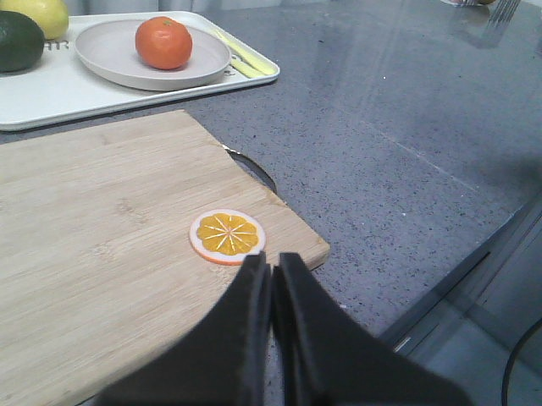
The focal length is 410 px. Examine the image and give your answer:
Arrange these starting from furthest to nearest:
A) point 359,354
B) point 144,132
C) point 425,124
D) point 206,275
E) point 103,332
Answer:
point 425,124 > point 144,132 > point 206,275 > point 103,332 > point 359,354

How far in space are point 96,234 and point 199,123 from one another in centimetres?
18.2

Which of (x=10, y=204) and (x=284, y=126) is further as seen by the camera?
(x=284, y=126)

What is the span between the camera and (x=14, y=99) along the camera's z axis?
445 millimetres

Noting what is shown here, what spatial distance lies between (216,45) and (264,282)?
56.0 centimetres

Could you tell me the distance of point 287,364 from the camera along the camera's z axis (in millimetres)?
91

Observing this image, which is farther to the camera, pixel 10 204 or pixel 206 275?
pixel 10 204

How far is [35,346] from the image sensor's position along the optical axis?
0.769 ft

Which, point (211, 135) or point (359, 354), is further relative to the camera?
point (211, 135)

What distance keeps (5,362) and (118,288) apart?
0.070m

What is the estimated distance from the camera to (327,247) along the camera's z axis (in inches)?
13.00

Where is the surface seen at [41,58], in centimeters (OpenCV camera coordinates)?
(-29.0, -15.8, 52.6)

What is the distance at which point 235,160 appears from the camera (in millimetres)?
422

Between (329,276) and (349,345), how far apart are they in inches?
10.34

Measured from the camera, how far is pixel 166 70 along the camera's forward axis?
21.89 inches

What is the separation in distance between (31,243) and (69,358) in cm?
9.5

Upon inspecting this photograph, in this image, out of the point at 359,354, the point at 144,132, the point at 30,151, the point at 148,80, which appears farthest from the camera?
the point at 148,80

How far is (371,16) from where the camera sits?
96.1 centimetres

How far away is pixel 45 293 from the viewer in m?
0.261

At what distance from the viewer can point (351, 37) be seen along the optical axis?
817 mm

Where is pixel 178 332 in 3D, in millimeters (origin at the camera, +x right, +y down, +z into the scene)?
(-57, 90, 253)

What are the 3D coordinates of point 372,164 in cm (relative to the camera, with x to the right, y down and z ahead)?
(11.3, -2.2, 46.7)

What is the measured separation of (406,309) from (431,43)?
711mm
